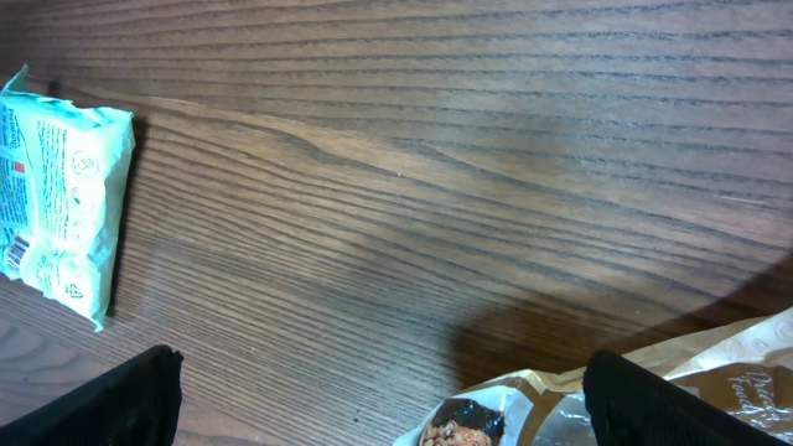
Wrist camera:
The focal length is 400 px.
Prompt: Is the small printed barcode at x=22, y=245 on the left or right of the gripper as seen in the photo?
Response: Left.

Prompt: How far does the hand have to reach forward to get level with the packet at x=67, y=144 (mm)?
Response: 117 millimeters.

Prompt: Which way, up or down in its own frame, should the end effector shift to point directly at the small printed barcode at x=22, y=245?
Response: Down.

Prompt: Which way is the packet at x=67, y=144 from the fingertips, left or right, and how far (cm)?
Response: Left 15.8 centimeters.

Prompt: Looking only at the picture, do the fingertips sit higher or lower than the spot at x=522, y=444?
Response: Higher.

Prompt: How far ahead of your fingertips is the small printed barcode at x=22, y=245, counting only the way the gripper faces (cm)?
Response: 12.6 centimeters.

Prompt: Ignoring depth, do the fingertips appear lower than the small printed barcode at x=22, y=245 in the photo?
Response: Yes.

